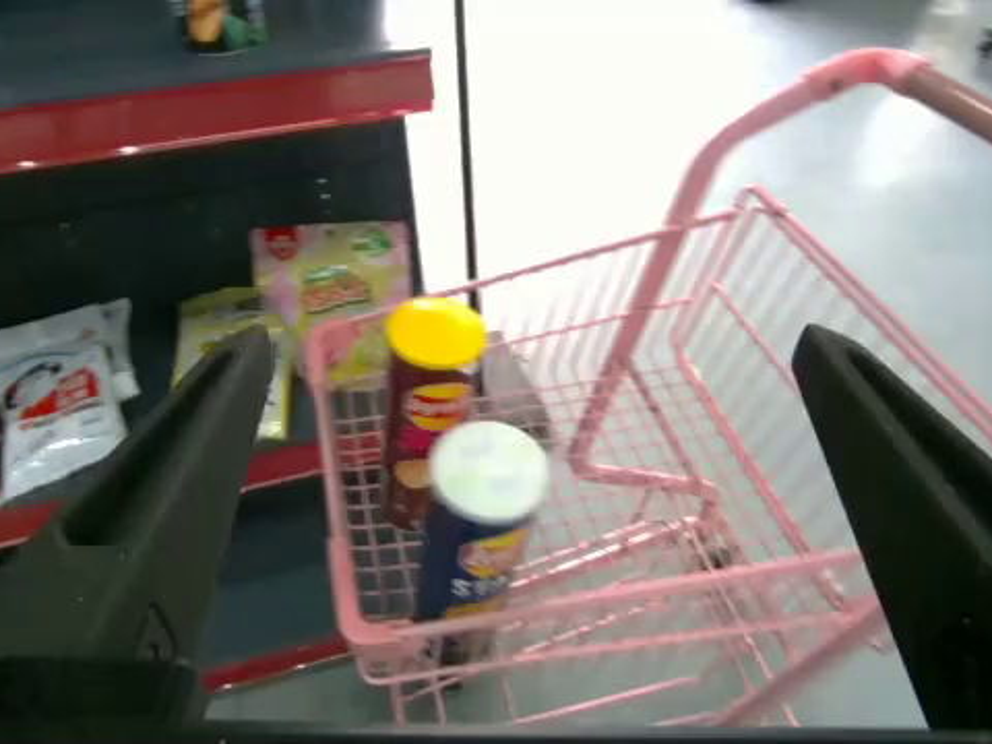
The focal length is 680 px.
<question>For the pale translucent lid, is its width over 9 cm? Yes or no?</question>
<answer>no</answer>
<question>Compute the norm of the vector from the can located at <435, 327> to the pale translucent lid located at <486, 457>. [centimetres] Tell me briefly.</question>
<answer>It comes to 11 cm.</answer>
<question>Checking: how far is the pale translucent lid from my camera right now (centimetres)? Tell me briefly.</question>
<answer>Around 37 cm.</answer>
